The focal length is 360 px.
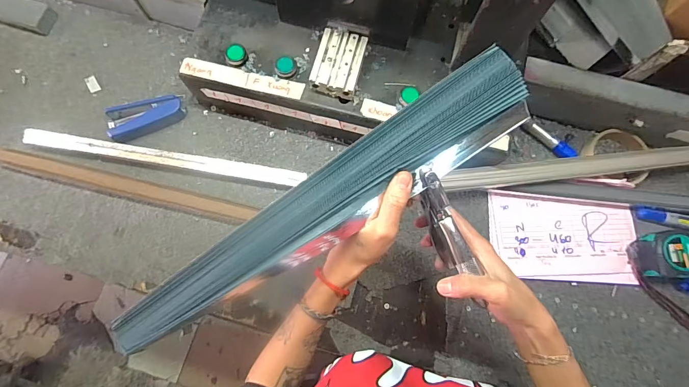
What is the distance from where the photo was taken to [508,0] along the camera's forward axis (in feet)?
1.119

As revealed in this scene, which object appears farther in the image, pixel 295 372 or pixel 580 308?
pixel 580 308

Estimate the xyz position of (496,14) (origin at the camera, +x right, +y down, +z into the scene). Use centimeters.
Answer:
(15.4, -18.1, 36.0)

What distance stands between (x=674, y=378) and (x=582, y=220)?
0.743 ft

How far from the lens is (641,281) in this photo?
49.0 centimetres

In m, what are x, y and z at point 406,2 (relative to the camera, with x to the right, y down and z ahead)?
(0.080, -0.247, 0.460)

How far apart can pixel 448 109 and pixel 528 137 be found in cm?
31.7

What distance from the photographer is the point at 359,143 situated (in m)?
0.299

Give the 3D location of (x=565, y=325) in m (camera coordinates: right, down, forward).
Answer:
(0.301, 0.179, 0.483)

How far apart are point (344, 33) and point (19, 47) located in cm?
52.2

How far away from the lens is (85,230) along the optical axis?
50.5 centimetres

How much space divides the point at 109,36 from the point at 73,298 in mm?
1230

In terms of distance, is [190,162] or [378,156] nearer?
[378,156]

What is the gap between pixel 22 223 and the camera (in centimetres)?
50.4

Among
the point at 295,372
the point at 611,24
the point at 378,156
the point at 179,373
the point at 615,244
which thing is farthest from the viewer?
the point at 179,373

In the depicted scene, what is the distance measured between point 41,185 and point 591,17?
79.2 cm

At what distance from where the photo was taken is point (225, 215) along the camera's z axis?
515 mm

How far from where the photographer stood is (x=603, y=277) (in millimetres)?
494

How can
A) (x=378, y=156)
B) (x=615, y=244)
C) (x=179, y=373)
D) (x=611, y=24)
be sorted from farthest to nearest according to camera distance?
1. (x=179, y=373)
2. (x=615, y=244)
3. (x=611, y=24)
4. (x=378, y=156)

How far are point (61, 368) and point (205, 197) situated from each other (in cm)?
123.8

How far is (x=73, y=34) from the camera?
22.58 inches

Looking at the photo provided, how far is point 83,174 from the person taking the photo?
0.518 metres

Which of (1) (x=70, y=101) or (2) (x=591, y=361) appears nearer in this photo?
(2) (x=591, y=361)
